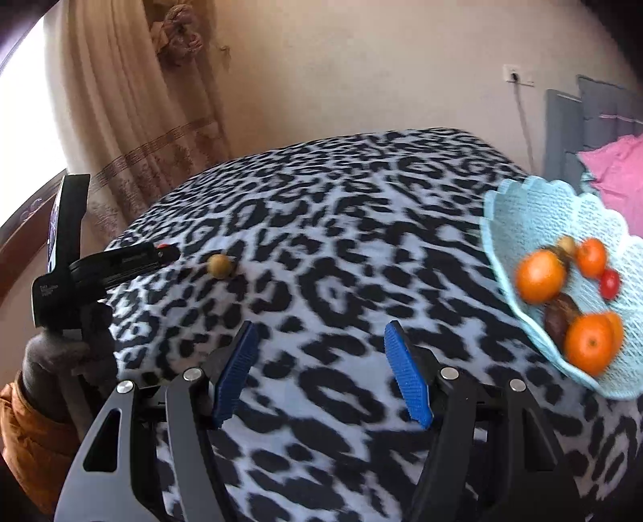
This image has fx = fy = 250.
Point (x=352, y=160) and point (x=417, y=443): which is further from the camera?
point (x=352, y=160)

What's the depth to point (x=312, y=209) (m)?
0.298

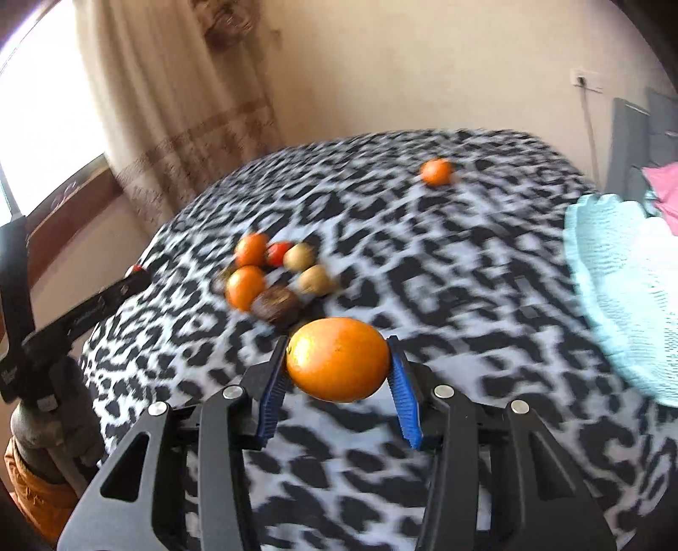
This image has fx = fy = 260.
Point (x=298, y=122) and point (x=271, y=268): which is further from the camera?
point (x=298, y=122)

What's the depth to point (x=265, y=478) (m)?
0.125

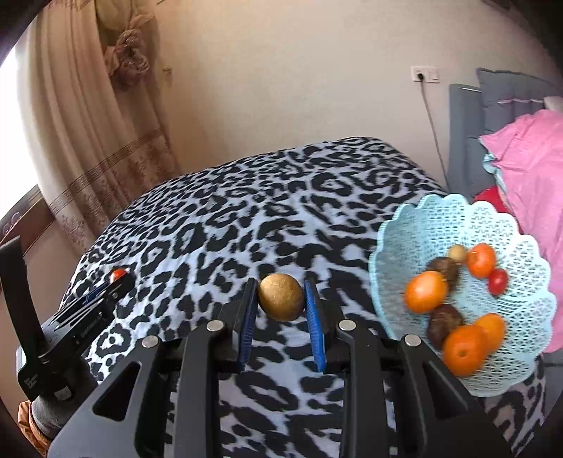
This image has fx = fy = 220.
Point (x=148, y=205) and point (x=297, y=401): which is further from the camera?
point (x=148, y=205)

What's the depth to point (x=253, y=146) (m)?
1.146

